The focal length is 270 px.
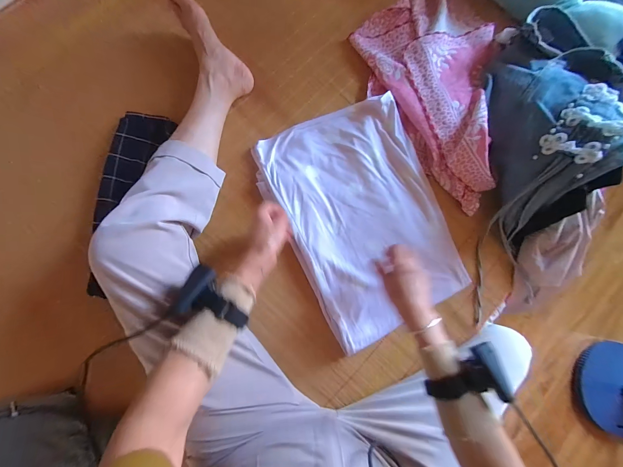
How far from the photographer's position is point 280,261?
1.787 feet

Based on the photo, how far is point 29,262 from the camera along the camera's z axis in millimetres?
504

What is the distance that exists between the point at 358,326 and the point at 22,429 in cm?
60.7

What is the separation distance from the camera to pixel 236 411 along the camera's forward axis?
1.394ft

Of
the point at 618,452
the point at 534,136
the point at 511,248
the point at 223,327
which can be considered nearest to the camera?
the point at 223,327

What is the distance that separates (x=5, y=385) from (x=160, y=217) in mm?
434

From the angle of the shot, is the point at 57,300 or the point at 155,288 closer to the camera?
the point at 155,288

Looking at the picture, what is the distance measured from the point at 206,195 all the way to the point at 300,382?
0.405 m

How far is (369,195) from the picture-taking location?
57.9 cm

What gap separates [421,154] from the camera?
0.607 meters

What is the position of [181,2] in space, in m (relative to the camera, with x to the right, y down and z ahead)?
(-0.253, -0.450, 0.527)

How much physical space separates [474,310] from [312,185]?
1.453 ft

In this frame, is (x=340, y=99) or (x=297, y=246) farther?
(x=340, y=99)

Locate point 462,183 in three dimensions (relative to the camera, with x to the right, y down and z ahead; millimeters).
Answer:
(325, -109, 583)

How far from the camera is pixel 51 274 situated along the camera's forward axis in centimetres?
51.9

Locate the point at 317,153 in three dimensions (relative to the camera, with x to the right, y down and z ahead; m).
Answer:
(0.014, -0.169, 0.573)

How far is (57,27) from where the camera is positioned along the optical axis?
0.565 meters

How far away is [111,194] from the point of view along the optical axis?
50.8 cm

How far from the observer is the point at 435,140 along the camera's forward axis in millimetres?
572

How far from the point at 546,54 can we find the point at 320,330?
737 mm

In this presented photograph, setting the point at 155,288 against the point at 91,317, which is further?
the point at 91,317

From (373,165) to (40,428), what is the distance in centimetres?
77.7

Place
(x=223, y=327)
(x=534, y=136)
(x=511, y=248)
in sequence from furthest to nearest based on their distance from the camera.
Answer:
(x=511, y=248) > (x=534, y=136) > (x=223, y=327)
